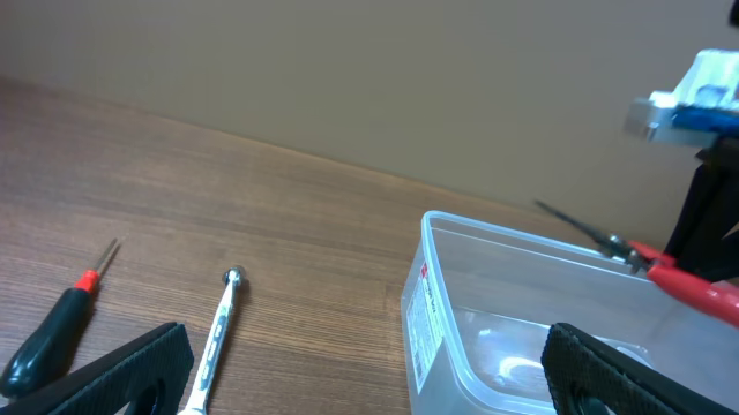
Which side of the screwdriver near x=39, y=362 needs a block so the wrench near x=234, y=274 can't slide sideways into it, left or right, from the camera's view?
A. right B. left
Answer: A
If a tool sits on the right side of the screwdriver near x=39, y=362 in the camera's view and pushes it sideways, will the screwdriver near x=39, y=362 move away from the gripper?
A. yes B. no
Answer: A
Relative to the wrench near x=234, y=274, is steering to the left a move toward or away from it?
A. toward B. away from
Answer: A
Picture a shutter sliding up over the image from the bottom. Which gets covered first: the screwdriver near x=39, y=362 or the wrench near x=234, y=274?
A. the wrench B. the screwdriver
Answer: B
